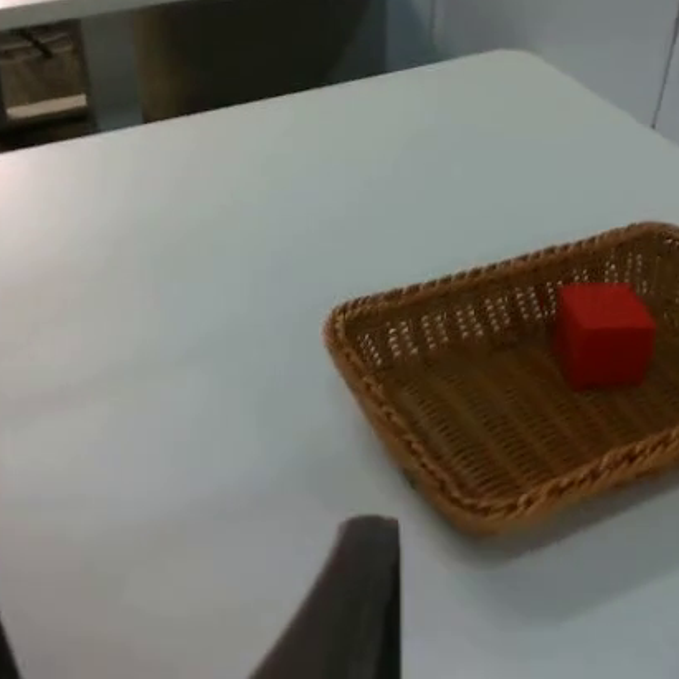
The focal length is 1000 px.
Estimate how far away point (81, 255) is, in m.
0.761
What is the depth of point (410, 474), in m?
0.541
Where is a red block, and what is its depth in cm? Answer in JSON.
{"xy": [605, 327], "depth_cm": 62.6}
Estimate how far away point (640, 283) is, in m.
0.730
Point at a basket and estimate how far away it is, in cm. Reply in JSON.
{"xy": [448, 365], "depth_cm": 66.9}
